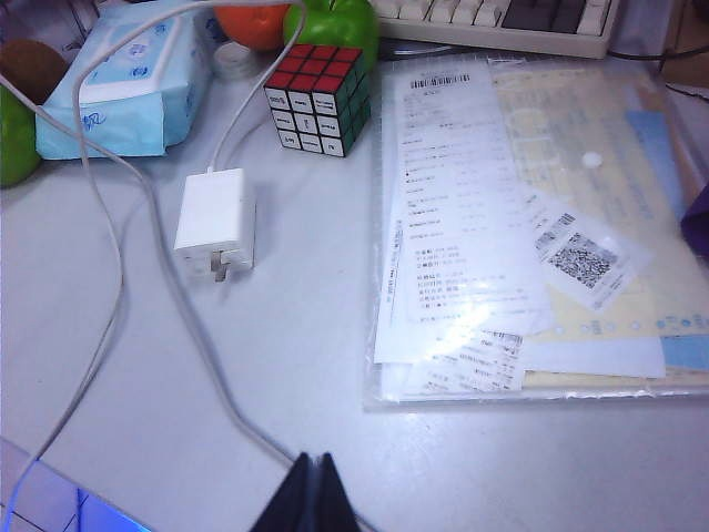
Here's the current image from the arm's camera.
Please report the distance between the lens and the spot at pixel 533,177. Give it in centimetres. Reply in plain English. The spot at pixel 533,177 sits 33.7 cm from the camera.
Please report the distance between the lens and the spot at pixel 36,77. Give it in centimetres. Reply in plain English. The spot at pixel 36,77 sits 42.9 cm from the camera.
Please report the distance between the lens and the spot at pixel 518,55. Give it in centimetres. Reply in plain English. The spot at pixel 518,55 sits 42.5 cm from the camera.
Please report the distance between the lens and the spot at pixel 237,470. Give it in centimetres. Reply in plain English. The spot at pixel 237,470 sits 26.3 cm from the camera.
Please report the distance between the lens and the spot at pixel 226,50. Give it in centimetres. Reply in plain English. The spot at pixel 226,50 sits 48.0 cm from the camera.
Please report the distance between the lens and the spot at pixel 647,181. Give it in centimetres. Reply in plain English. The spot at pixel 647,181 sits 32.3 cm from the camera.
